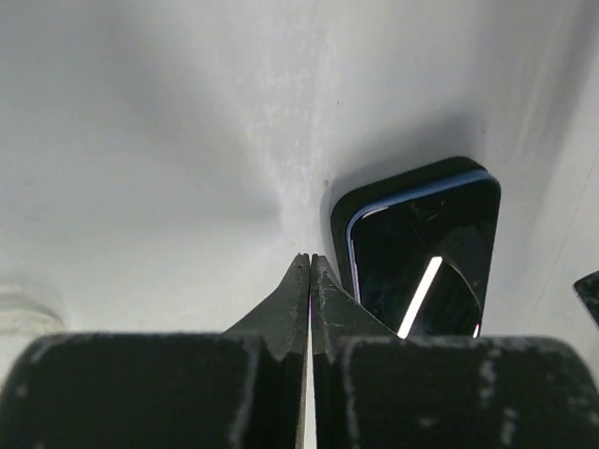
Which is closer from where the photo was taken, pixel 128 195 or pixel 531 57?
pixel 128 195

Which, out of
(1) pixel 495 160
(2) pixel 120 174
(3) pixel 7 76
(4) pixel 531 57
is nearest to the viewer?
(3) pixel 7 76

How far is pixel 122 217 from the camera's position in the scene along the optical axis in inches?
5.74

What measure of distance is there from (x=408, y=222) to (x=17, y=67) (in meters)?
0.14

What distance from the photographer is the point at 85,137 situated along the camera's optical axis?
0.13m

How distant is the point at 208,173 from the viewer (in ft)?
0.48

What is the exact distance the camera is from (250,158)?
0.491 feet

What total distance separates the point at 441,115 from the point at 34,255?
16.3 centimetres

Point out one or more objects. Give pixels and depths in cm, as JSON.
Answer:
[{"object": "case", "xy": [5, 314], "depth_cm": 15.0}, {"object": "phone", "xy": [421, 247], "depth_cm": 17.6}]

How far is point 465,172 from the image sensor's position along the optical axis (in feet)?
0.56

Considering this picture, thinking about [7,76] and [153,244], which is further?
[153,244]

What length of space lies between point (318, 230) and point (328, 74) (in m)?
0.06

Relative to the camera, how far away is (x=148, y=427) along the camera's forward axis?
0.03 metres

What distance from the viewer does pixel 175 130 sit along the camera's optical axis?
137 mm

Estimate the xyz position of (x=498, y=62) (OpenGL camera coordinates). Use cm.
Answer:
(8.2, 6.7, -16.1)

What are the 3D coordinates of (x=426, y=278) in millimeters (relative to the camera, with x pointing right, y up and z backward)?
(59, -24, -186)

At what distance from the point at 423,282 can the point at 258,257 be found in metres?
0.08

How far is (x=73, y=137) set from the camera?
129 millimetres
